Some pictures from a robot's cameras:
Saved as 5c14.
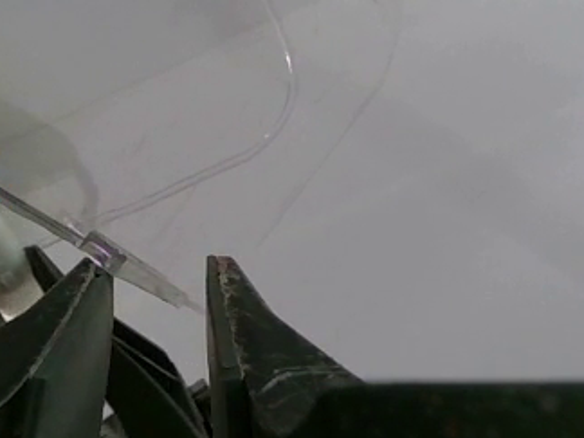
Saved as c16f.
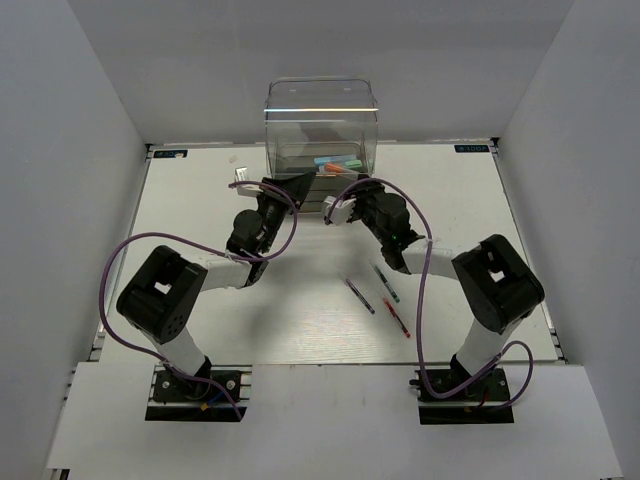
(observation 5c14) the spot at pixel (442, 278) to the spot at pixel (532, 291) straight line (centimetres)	8.5
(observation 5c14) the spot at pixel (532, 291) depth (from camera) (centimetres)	74.3
